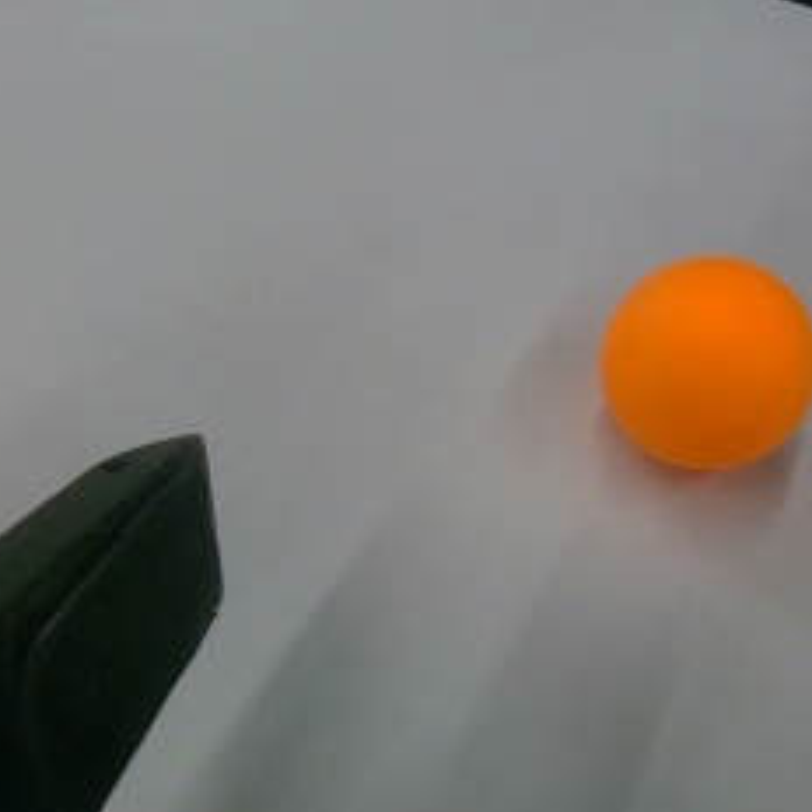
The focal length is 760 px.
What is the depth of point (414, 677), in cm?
12.4
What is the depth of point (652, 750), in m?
0.12
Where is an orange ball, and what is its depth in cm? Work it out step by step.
Pixel: (708, 337)
Edge pixels: (710, 257), (710, 470)
Apparent size = 470 - 257 = 213 px
Actual size ≈ 3.9 cm
Distance from the camera = focal length · actual size / apparent size = 760 · 3.9 / 213 = 13.9 cm
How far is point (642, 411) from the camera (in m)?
0.14
